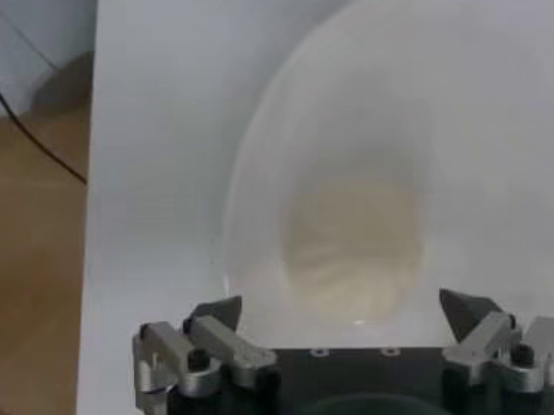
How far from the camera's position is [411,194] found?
0.291 meters

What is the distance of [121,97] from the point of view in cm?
28.0

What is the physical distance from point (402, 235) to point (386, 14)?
0.425 feet

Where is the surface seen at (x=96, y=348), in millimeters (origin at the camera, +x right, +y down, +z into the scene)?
(-102, 80, 292)

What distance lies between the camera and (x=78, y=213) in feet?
3.284

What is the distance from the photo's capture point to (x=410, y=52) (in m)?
0.278

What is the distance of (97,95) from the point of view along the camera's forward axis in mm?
280

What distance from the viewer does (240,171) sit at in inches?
10.58

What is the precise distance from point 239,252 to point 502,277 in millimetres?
167

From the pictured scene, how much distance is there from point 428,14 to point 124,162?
0.633 feet

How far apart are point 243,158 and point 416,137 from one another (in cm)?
10.4

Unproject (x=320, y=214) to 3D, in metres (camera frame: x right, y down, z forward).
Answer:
(0.026, 0.004, 0.286)

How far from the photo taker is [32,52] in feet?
2.454

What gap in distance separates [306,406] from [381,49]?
0.207 meters

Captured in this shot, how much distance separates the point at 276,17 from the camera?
281mm

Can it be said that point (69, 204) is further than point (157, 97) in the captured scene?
Yes

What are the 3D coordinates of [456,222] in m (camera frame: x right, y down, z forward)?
(0.111, 0.009, 0.295)

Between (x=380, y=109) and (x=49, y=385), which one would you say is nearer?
(x=380, y=109)

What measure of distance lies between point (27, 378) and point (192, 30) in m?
0.974

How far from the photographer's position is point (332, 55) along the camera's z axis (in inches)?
10.67

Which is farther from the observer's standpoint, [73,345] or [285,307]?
[73,345]
